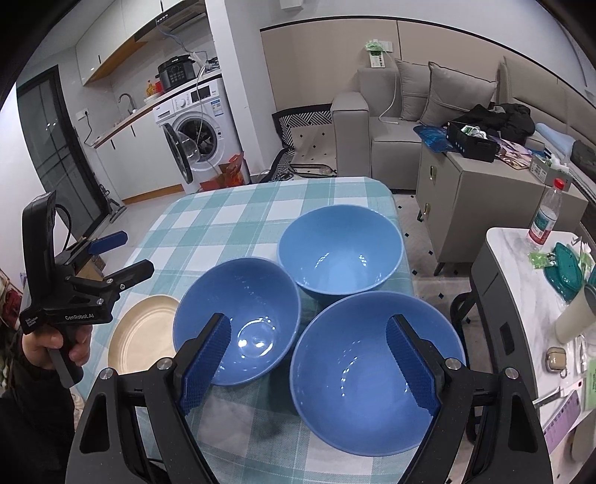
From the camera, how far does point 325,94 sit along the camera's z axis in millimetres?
1457

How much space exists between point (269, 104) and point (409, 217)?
4.358 ft

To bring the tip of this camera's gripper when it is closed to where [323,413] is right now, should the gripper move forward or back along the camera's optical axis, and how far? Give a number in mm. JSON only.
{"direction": "forward", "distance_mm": 56}

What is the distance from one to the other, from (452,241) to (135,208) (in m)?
2.663

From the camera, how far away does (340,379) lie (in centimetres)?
23.3

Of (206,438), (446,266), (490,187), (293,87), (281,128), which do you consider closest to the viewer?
(206,438)

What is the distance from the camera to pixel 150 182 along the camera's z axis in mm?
1759

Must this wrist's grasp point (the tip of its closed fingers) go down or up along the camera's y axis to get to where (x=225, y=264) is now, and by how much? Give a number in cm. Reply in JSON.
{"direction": "up", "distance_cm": 2.8}

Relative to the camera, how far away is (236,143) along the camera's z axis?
1.361 meters

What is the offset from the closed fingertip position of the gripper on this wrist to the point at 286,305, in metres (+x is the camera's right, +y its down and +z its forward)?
(-0.028, 0.020, 0.140)

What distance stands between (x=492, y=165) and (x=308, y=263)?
25.51 inches

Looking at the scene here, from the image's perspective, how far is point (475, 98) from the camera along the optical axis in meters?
0.823

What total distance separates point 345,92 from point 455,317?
1582 millimetres

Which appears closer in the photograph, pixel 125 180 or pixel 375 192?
pixel 375 192

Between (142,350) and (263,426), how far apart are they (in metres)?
0.254

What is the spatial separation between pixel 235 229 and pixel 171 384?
0.467 m

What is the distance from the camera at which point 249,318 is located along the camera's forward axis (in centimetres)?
31.4

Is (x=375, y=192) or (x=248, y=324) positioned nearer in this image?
(x=248, y=324)

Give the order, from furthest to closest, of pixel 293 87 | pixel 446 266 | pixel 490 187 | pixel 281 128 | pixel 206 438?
pixel 281 128 > pixel 293 87 > pixel 446 266 > pixel 490 187 > pixel 206 438

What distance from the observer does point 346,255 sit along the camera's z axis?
0.362m

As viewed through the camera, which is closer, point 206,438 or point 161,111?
point 206,438

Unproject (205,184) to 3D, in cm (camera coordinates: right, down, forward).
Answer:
(-63.7, -45.3, 125.4)

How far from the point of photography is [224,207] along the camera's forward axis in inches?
22.74

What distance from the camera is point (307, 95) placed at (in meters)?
1.492

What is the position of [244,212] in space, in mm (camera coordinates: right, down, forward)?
(-160, -114, 544)

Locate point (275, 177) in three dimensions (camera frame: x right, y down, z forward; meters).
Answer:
(-0.246, -0.600, 1.612)

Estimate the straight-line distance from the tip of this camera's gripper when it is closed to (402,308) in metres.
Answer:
0.145
